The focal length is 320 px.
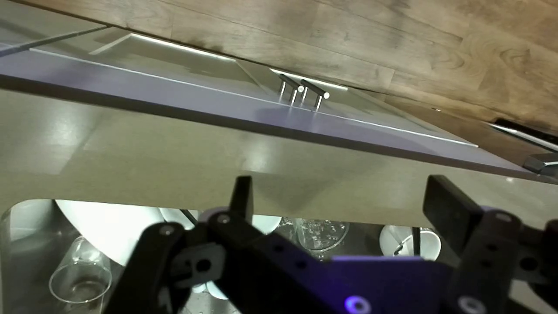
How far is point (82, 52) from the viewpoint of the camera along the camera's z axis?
461 mm

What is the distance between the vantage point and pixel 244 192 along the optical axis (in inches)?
5.45

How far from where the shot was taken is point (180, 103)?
0.325 metres

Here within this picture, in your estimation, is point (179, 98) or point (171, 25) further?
point (171, 25)

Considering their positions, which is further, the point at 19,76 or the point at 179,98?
the point at 179,98

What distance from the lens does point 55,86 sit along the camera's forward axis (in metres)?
0.260

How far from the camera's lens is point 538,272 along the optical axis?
0.374 feet

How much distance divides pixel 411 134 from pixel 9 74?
0.546 meters

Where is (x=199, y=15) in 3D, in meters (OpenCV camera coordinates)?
(-0.273, -0.479, 1.070)

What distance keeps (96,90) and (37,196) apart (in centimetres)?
10.5

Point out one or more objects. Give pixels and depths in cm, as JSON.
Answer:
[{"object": "counter", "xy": [174, 157], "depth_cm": 29.9}]

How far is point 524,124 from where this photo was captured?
1.676m

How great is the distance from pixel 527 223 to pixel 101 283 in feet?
2.167

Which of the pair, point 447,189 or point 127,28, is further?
point 127,28

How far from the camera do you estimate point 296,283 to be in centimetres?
7.9

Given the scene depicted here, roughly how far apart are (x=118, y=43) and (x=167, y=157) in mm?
508

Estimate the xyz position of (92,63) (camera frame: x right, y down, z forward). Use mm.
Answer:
(-239, -121, 405)

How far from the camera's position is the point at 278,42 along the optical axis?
117.5cm
